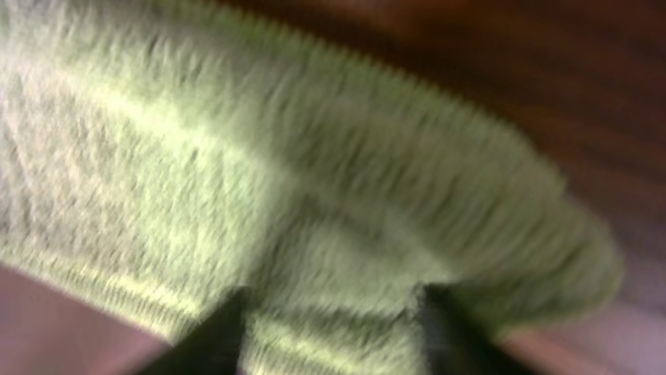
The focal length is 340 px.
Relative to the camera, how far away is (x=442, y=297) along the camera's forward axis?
0.082 metres

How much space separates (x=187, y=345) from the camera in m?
0.062

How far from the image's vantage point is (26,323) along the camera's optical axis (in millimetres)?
166

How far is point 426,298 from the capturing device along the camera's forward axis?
0.268 feet

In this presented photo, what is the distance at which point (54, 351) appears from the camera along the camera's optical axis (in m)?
0.175

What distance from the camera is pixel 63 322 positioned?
0.517ft

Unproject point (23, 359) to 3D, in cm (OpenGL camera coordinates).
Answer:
(-17.1, -9.7, -18.8)

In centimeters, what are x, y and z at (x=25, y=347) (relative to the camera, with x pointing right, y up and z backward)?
(-16.3, -8.6, -18.0)

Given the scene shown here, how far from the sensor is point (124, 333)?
0.149 metres

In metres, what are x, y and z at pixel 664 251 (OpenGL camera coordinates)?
(0.086, -0.017, -0.086)

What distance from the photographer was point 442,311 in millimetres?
74

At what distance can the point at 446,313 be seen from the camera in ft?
0.241

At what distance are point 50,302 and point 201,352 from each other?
140mm
